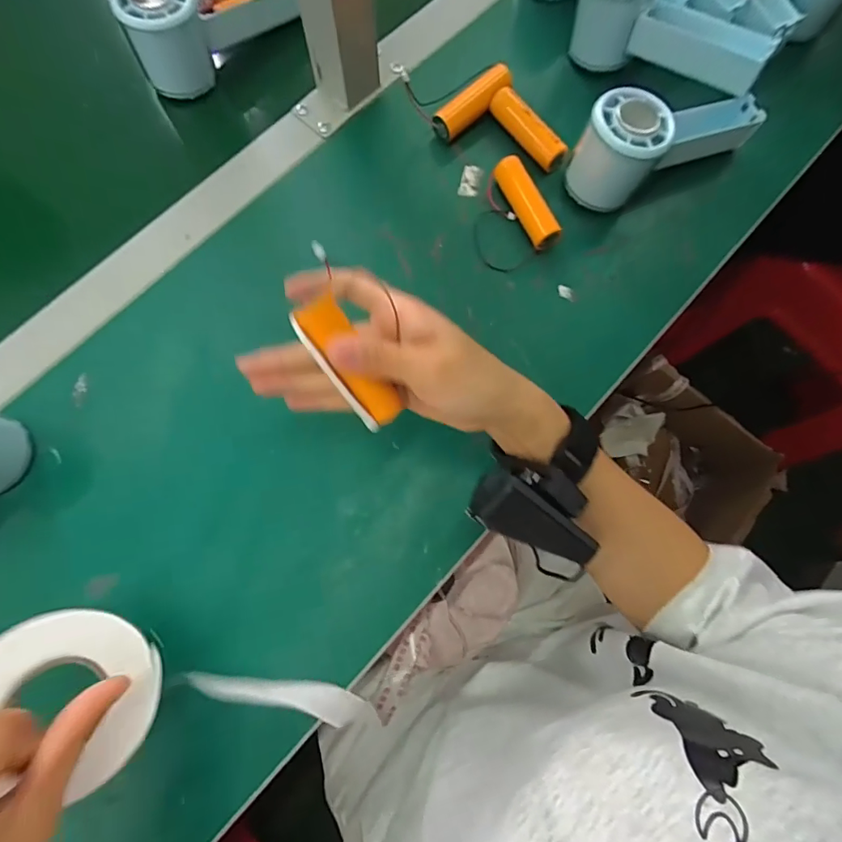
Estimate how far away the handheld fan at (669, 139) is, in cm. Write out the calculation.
Edge pixels: (566, 191), (752, 95)
Real size ~ 15.9 cm
Size in pixels = sqrt((752 - 566)**2 + (191 - 95)**2) = 209 px
Focal length ~ 460 px
Depth = focal length * real size / size in pixels = 460 * 15.9 / 209 = 35.0 cm
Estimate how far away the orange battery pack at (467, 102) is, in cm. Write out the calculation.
Edge pixels: (436, 133), (509, 70)
Real size ~ 7.7 cm
Size in pixels = sqrt((509 - 436)**2 + (133 - 70)**2) = 96 px
Depth = focal length * real size / size in pixels = 460 * 7.7 / 96 = 36.9 cm
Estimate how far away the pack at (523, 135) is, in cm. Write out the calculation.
Edge pixels: (494, 94), (560, 161)
Real size ~ 7.4 cm
Size in pixels = sqrt((560 - 494)**2 + (161 - 94)**2) = 94 px
Depth = focal length * real size / size in pixels = 460 * 7.4 / 94 = 36.2 cm
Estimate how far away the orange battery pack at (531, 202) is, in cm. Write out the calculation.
Edge pixels: (501, 159), (551, 242)
Real size ~ 7.4 cm
Size in pixels = sqrt((551 - 501)**2 + (242 - 159)**2) = 97 px
Depth = focal length * real size / size in pixels = 460 * 7.4 / 97 = 35.1 cm
